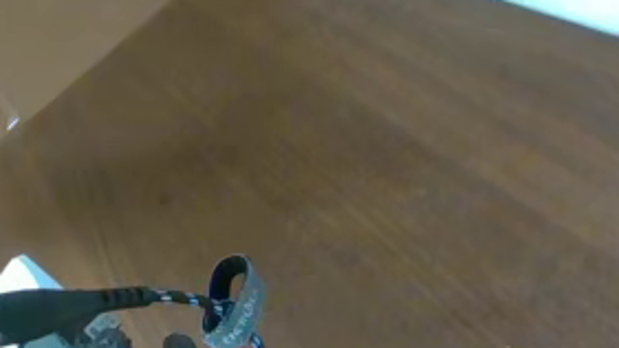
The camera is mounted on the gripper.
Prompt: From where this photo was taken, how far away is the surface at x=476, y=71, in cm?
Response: 61.5 centimetres

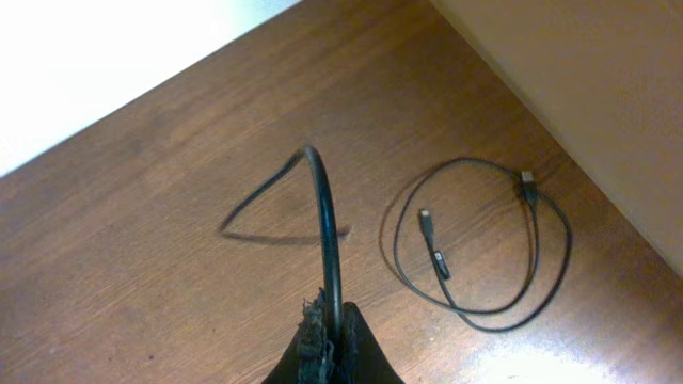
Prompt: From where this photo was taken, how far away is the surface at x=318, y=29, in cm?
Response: 51.3 centimetres

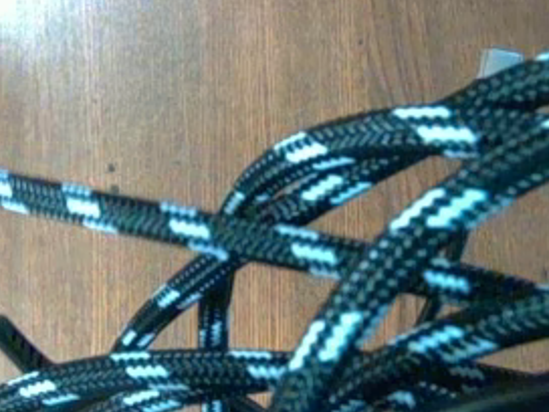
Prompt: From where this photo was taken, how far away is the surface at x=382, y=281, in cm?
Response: 7.9 centimetres

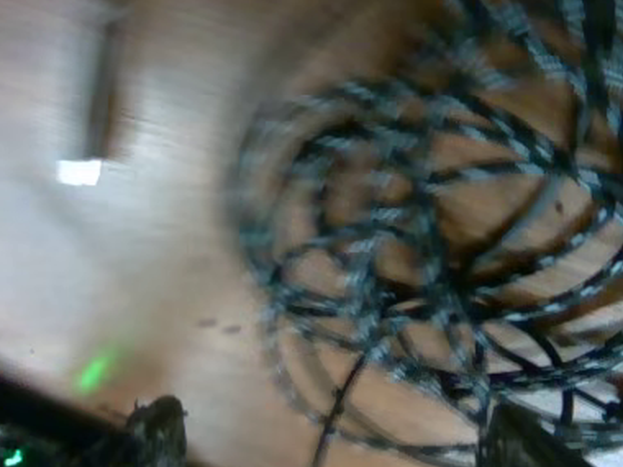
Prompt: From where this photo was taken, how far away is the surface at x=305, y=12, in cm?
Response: 14.1 centimetres

